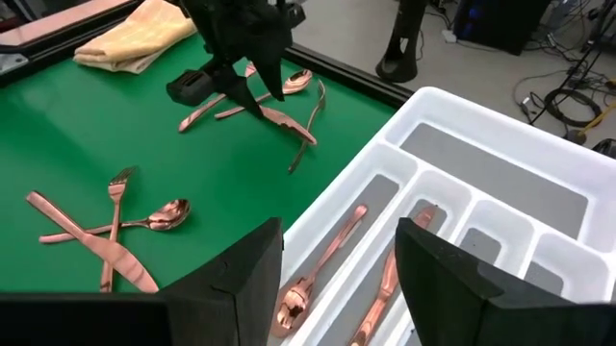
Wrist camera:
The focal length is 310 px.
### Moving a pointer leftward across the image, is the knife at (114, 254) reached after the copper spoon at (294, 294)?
yes

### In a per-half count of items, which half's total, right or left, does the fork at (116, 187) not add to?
right

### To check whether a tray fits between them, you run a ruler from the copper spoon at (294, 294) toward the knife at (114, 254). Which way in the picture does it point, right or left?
left

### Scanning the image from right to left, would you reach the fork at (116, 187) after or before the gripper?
after

